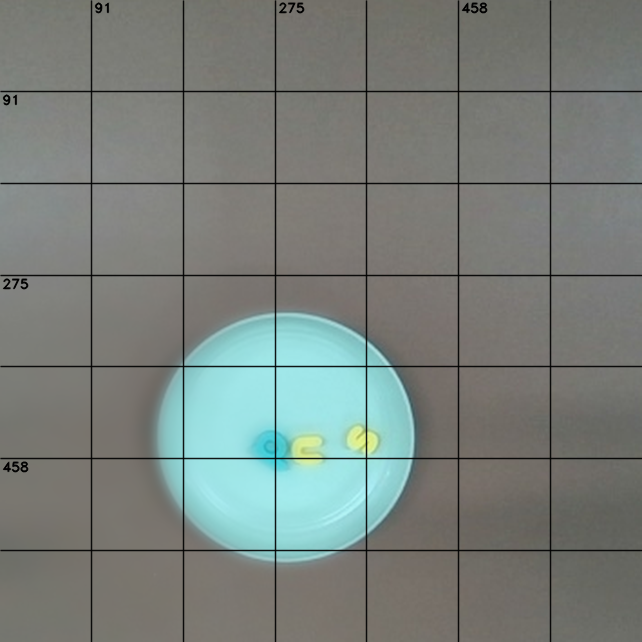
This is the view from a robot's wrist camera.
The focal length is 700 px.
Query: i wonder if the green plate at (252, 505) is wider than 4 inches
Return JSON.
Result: {"estimate": true}
